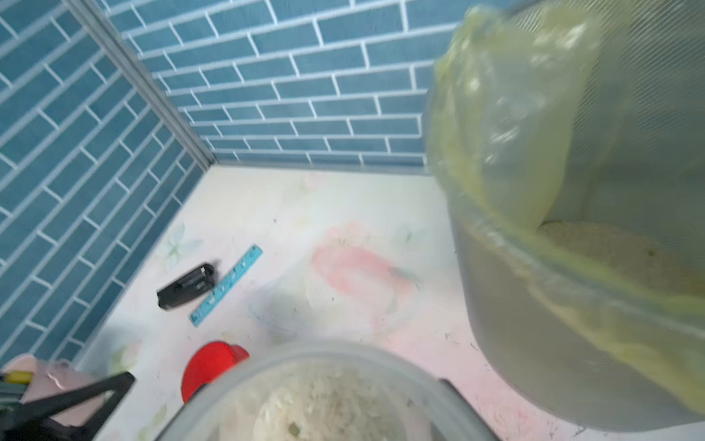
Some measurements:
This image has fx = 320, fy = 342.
I need the actual distance from point [375, 413] to point [388, 247], not the on-screen one.
approximately 42.5 cm

How far away from the viewer does point [221, 225] sit?
approximately 62.1 cm

Which is the far one, point [623, 102] or point [375, 413]?
point [623, 102]

Report the depth value at point [125, 62].
approximately 58.2 cm

how far point [380, 373] from point [623, 102]
approximately 34.3 cm

At what distance from the camera does point [458, 356] appear?
approximately 39.3 cm

What distance is point [380, 373] from the camera at?
approximately 8.4 cm

